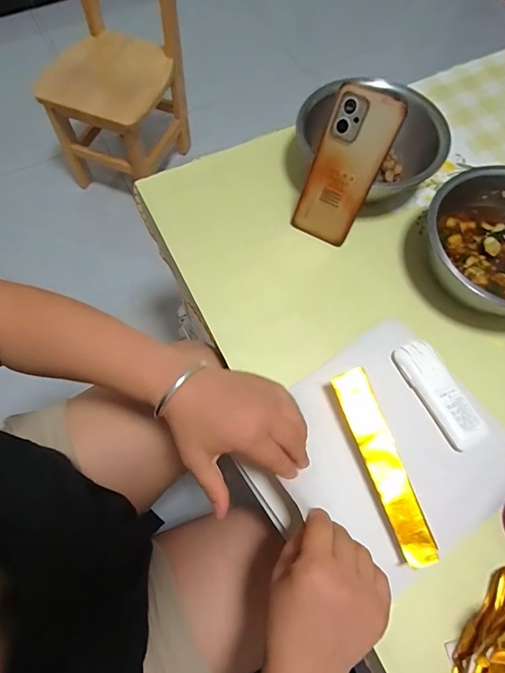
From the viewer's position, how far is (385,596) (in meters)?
0.29

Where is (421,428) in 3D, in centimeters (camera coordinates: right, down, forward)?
(19.0, 10.6, 44.2)

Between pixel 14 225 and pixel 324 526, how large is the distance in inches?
55.35

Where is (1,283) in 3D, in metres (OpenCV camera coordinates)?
(-0.231, -0.047, 0.346)

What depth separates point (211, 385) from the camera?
1.096 ft

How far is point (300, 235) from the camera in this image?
0.55 m

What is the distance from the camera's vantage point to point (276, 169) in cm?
57.8

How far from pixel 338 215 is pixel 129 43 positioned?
0.87 metres

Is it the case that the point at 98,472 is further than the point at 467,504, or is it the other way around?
the point at 98,472

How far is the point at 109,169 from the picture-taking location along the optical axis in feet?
3.72

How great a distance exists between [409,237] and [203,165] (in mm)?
305

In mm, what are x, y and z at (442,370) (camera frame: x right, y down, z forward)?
(209, 40, 441)

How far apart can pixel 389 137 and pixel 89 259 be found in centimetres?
124.3

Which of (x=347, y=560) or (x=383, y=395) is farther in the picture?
(x=383, y=395)

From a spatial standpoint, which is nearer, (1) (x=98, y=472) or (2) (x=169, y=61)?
(1) (x=98, y=472)

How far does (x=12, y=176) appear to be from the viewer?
1.17 m

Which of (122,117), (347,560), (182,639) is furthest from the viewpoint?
(122,117)

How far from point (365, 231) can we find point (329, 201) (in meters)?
0.07

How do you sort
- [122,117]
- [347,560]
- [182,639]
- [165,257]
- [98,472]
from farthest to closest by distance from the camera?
[122,117] → [165,257] → [98,472] → [182,639] → [347,560]

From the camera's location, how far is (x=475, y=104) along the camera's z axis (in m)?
0.68

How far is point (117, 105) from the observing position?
40.91 inches

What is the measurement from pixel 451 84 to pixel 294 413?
2.174 feet

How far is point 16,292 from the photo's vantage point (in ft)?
1.13
